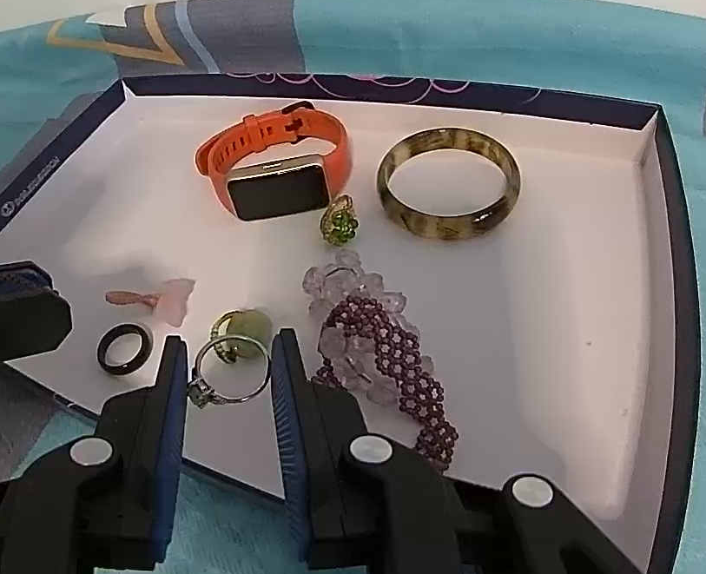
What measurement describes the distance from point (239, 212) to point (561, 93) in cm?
15.1

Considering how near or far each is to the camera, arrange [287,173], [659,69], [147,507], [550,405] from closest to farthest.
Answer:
[147,507], [550,405], [287,173], [659,69]

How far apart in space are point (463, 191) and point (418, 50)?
111 millimetres

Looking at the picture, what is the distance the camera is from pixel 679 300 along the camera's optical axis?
0.500 feet

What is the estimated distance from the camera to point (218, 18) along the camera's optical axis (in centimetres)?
31.0

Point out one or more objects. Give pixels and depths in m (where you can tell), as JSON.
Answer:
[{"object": "pale green ring", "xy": [244, 325]}, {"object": "thin silver ring", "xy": [233, 374]}, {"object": "green-stone ring", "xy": [339, 222]}, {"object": "orange smartwatch", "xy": [274, 168], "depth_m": 0.211}, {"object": "black ring", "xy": [124, 348]}, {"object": "mottled bangle", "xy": [448, 186]}]

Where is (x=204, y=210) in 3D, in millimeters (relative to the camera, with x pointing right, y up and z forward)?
(-68, 35, 236)

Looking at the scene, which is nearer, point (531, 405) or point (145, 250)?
point (531, 405)

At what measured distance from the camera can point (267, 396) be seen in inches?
6.90

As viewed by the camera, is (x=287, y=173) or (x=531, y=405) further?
(x=287, y=173)

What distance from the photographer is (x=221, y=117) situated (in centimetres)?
27.6

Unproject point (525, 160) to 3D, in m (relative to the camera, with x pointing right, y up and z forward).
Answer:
(0.080, 0.054, 0.228)

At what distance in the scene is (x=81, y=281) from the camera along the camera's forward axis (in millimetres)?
217

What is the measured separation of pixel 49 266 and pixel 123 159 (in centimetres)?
8.1

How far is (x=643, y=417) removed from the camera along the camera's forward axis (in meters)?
0.15

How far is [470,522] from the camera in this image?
7.7cm

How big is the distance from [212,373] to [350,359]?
0.172 feet

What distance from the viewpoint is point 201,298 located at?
0.672 ft
